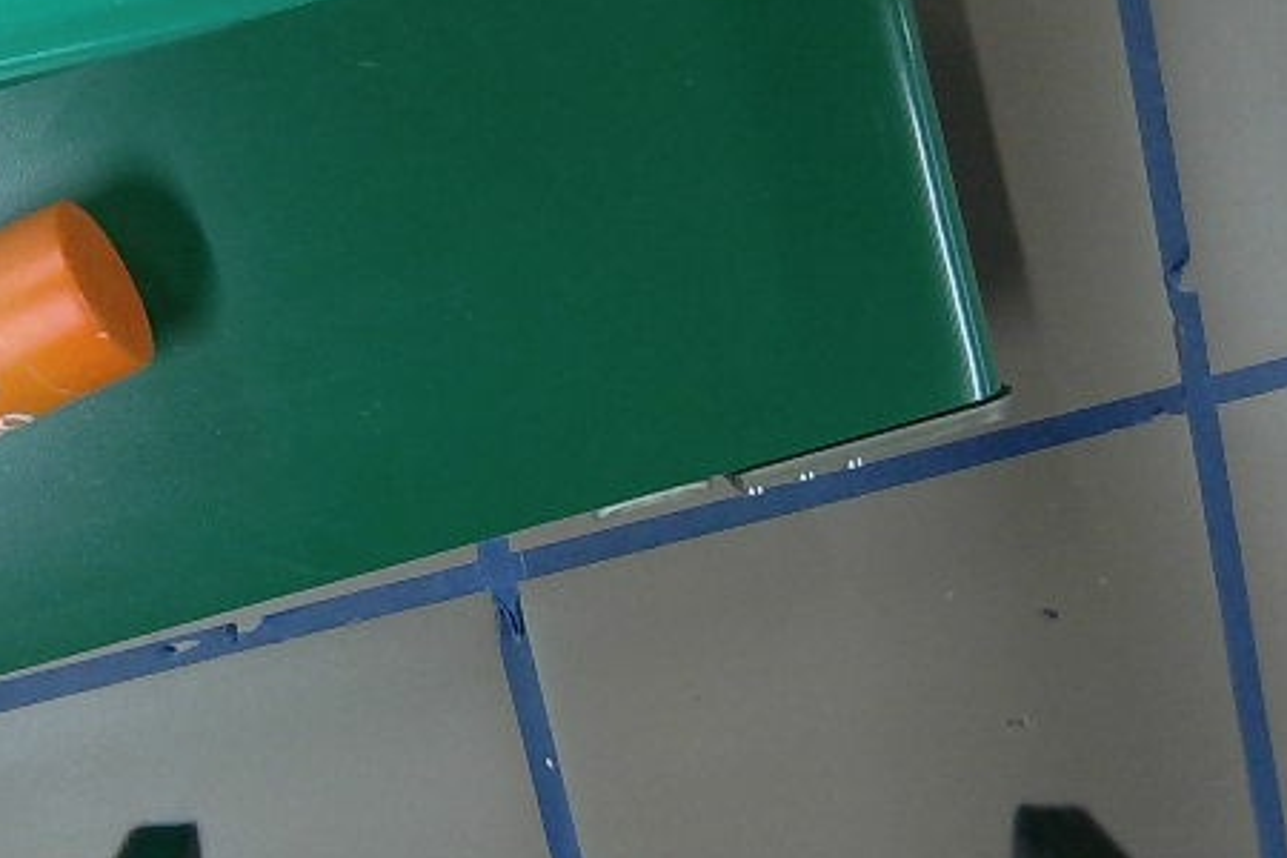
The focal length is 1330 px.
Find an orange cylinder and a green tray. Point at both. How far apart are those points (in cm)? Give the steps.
Orange cylinder: at (15, 324), depth: about 32.3 cm
Green tray: at (524, 235), depth: about 35.0 cm
Offset in the image plane: about 12.6 cm
Depth offset = 35.0 - 32.3 = 2.7 cm
Distance = sqrt(offset in the image plane^2 + depth offset^2) = sqrt(12.6^2 + 2.7^2) = 12.9 cm
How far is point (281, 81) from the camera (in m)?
0.344
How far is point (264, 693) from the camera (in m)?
0.438
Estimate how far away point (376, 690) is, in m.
0.440
